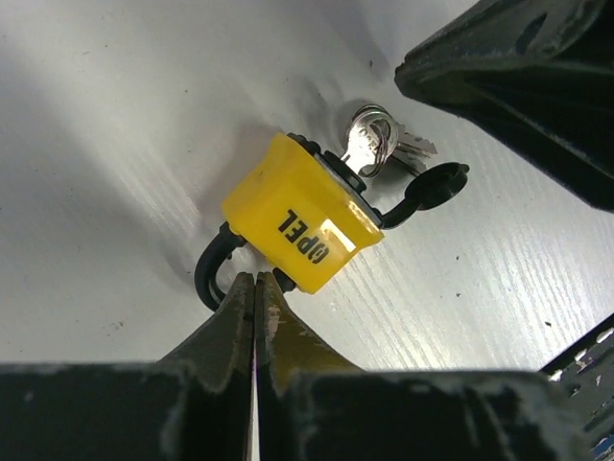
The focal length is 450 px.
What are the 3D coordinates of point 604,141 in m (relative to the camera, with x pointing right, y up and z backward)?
(0.071, 0.021, -0.115)

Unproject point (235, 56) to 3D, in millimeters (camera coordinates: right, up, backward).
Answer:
(-25, 60, -154)

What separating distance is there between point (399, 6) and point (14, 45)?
13.4 centimetres

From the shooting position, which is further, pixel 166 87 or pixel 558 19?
pixel 166 87

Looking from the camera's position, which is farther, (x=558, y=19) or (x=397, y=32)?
(x=397, y=32)

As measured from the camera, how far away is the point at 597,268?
231mm

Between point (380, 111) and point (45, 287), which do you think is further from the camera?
point (380, 111)

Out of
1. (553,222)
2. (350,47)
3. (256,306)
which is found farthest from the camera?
(553,222)

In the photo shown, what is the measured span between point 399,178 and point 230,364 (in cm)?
12.6

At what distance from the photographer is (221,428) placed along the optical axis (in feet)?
0.157

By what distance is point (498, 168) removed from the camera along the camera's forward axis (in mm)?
200

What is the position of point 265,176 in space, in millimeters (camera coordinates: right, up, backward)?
(-14, 17, -143)

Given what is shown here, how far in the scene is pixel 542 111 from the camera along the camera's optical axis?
4.83 inches

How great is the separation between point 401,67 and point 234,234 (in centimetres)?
8.1

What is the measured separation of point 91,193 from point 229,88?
6.0 cm

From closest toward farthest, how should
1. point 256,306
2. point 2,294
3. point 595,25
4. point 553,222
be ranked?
point 595,25 < point 256,306 < point 2,294 < point 553,222

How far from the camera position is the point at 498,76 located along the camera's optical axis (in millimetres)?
123

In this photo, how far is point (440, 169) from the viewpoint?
177 mm

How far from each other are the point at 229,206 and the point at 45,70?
0.239ft

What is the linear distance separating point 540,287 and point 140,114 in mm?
193

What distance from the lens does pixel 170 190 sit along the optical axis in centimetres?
15.6

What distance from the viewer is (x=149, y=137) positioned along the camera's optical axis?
0.150 m

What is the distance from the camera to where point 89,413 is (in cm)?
3.1
